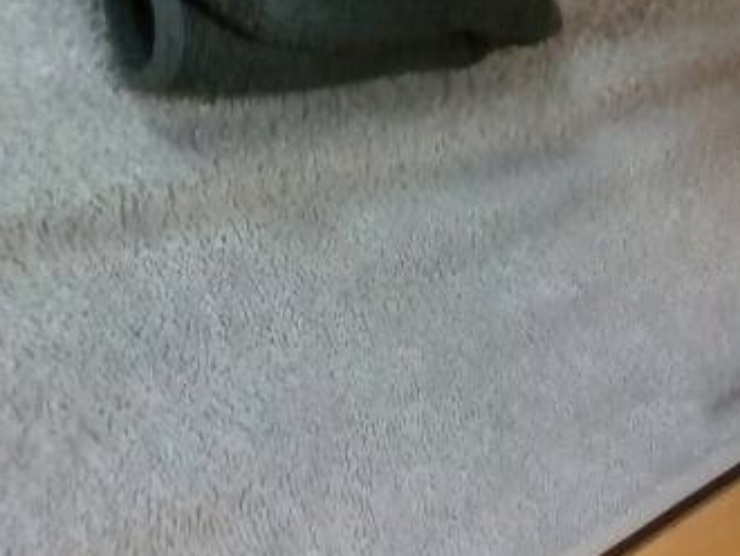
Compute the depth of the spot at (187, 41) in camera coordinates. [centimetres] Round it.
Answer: ~33 cm
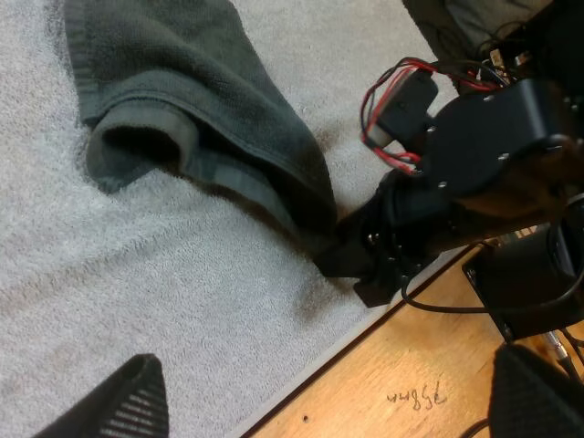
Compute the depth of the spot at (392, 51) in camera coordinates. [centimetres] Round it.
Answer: ~65 cm
